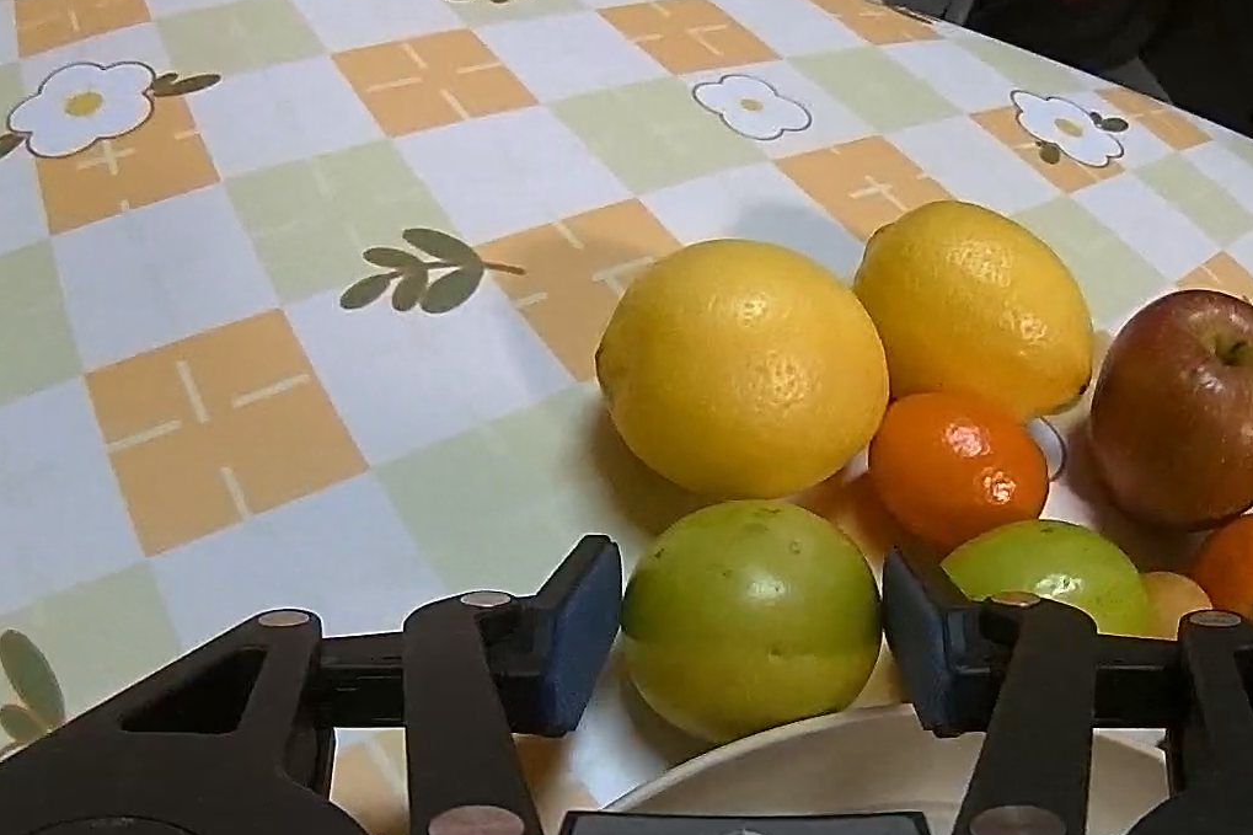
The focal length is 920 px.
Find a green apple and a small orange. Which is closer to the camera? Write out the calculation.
Green apple: pixel (754, 619), depth ~ 14.7 cm
Small orange: pixel (959, 467), depth ~ 20.0 cm
Compare the depths: 14.7 < 20.0
Closer to the camera: green apple
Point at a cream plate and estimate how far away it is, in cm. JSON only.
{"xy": [828, 754], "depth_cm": 14.7}
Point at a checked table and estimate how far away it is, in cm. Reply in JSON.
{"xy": [213, 199], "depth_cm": 22.7}
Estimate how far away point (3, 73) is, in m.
0.24
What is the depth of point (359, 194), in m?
0.24
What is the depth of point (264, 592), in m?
0.16
